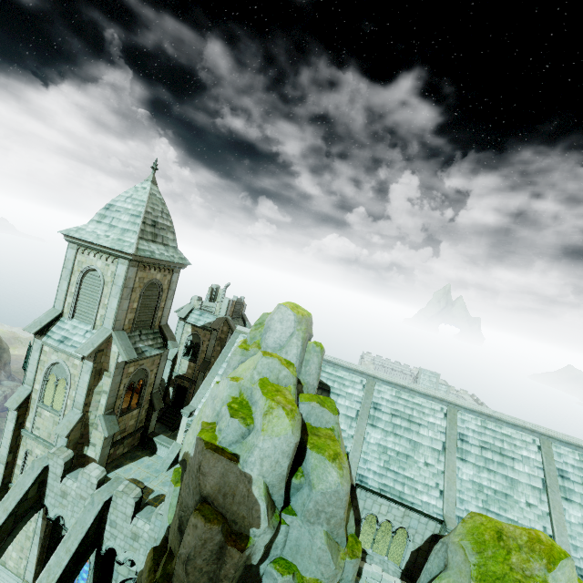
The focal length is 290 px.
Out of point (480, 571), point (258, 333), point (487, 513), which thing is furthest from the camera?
point (487, 513)

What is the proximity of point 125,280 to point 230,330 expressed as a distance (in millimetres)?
15353

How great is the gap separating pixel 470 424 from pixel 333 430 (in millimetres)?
14340

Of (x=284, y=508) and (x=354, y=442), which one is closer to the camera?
(x=284, y=508)

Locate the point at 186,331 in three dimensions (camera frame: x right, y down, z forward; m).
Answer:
(-11.63, 4.38, 32.22)

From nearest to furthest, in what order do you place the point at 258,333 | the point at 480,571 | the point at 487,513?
the point at 480,571 → the point at 258,333 → the point at 487,513

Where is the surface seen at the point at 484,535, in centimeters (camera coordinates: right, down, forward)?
(642, 812, 972)

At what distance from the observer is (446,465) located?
19.1m

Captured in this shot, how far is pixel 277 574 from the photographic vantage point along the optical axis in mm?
10125

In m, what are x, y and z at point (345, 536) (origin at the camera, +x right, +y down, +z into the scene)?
(2.07, 9.36, 11.16)

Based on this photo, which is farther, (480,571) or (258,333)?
(258,333)

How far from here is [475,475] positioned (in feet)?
62.2

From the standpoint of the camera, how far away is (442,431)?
2064cm

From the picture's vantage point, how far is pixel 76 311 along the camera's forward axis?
18.5 metres

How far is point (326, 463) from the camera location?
10797 mm

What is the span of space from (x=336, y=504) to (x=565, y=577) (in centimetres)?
675

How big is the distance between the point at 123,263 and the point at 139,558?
50.8ft

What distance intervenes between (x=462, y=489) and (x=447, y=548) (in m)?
10.6

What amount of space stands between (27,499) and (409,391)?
24.3 metres

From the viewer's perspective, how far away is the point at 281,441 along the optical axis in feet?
32.8

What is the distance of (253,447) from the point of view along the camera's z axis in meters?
9.99

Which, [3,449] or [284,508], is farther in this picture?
[3,449]

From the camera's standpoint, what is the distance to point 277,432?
10078 millimetres
